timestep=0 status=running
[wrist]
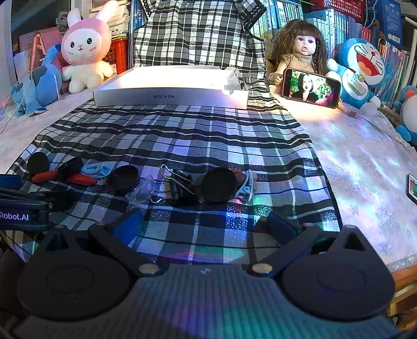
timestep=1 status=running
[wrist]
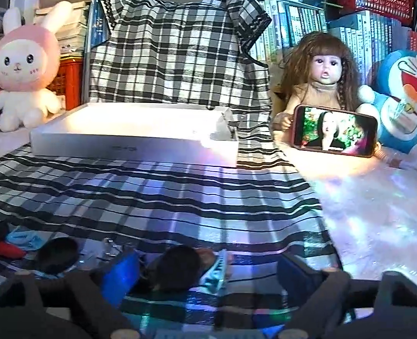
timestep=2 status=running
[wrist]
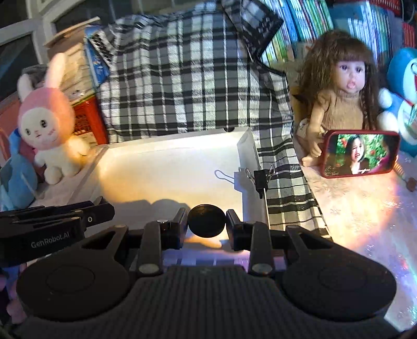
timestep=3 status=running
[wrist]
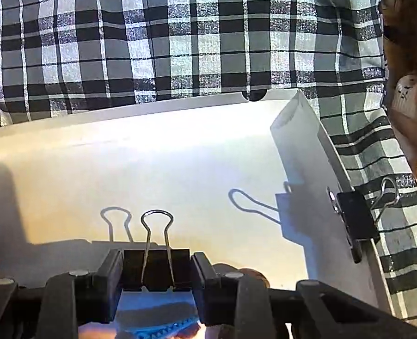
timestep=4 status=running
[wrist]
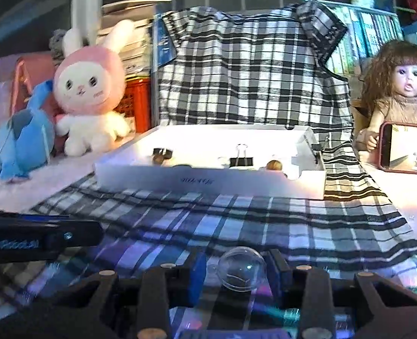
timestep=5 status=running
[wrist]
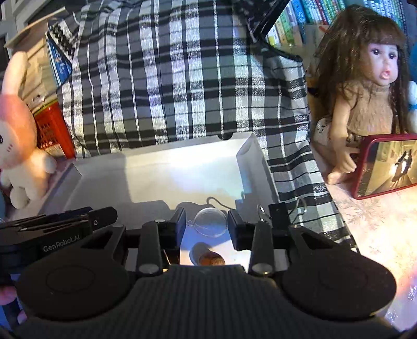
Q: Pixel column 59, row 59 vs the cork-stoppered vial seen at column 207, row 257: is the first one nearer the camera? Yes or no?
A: no
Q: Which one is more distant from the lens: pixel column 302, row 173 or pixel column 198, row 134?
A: pixel column 198, row 134
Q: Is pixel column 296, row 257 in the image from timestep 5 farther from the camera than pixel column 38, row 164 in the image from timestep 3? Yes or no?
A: no
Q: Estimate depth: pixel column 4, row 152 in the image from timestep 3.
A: around 28.7 centimeters
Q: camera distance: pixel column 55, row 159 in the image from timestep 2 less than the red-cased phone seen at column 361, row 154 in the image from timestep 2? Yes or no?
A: no
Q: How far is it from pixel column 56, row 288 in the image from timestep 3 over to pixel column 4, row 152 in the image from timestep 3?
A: around 26.5 centimeters
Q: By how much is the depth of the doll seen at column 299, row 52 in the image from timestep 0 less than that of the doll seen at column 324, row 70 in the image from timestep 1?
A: 8.0 centimeters
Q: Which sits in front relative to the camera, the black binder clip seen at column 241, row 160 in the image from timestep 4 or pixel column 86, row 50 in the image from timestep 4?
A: the black binder clip seen at column 241, row 160 in the image from timestep 4
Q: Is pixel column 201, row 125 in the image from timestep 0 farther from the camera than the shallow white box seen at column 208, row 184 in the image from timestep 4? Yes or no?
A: no
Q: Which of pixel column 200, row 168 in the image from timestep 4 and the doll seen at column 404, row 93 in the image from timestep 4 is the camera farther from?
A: the doll seen at column 404, row 93 in the image from timestep 4
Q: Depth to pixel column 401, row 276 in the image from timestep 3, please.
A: around 16.9 centimeters
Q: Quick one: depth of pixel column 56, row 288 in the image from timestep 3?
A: around 7.8 centimeters
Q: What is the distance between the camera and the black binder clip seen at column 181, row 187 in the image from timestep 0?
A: around 16.4 centimeters
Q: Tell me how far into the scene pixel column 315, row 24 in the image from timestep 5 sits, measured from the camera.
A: around 24.1 centimeters
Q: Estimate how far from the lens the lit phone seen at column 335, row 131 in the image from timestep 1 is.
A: around 47.8 centimeters
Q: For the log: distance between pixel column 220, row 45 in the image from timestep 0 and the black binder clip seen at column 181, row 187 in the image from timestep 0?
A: around 49.1 centimeters
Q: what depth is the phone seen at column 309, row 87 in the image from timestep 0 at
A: around 40.9 centimeters
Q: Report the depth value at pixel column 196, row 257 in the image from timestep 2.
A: around 19.7 centimeters
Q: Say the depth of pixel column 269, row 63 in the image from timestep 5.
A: around 21.8 centimeters
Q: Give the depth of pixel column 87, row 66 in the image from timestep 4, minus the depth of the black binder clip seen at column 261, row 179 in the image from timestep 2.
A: 27.1 centimeters
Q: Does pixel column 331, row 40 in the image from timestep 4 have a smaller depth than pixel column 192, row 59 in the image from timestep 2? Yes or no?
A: no
